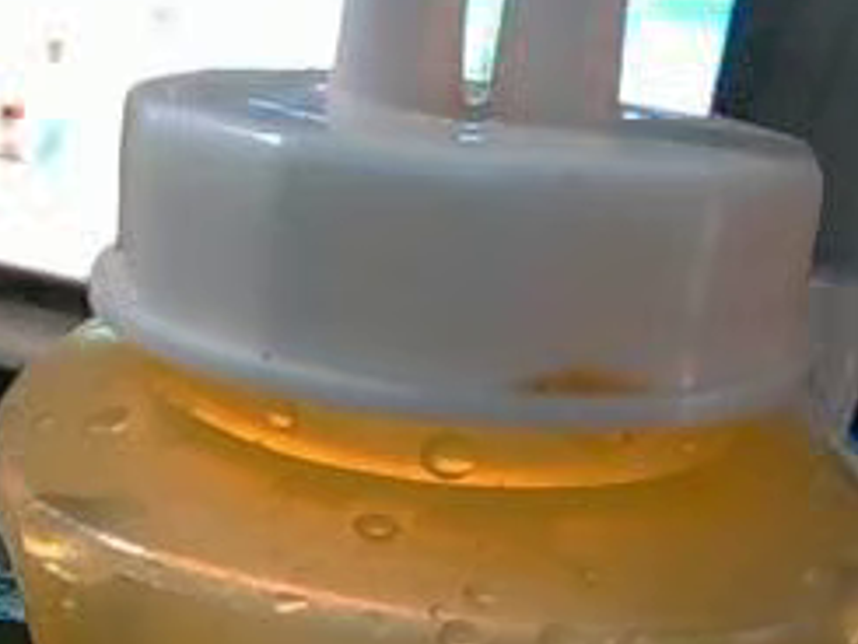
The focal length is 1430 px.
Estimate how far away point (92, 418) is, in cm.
6.8
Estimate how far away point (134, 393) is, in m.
0.068
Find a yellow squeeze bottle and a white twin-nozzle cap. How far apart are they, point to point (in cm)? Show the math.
Yellow squeeze bottle: pixel (457, 572), depth ~ 5.9 cm
White twin-nozzle cap: pixel (369, 239), depth ~ 5.9 cm
Offset in the image plane ~ 1.4 cm
Depth offset = 5.9 - 5.9 = 0.0 cm
Distance = sqrt(offset in the image plane**2 + depth offset**2) = sqrt(1.4**2 + 0.0**2) = 1.4 cm
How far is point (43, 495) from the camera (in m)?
0.064
